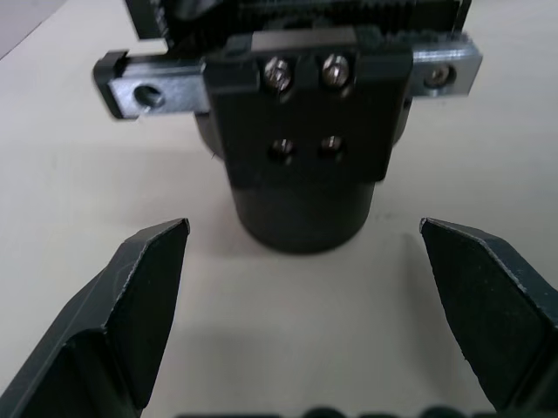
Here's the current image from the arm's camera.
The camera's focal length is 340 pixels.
Query: How far away from the viewer does the spot at pixel (398,371) sit?
Result: 82 millimetres.
Query: Tell me how far into the scene the spot at pixel (305,365) sits, measured from the camera.
Result: 86 millimetres.
Query: Measure the straight-line distance from the spot at pixel (402,272) to the spot at pixel (441,352).
Result: 25 millimetres.
Query: What is the depth value of the spot at pixel (316,237)?
Result: 102 millimetres.
Query: Estimate depth: the spot at pixel (402,272).
Result: 101 millimetres.
Query: How much distance lies between the spot at pixel (398,371) and the spot at pixel (290,367), point to point?
Result: 26 millimetres.
Query: need distance the spot at pixel (477,263) to the spot at pixel (316,237)
Result: 43 millimetres.
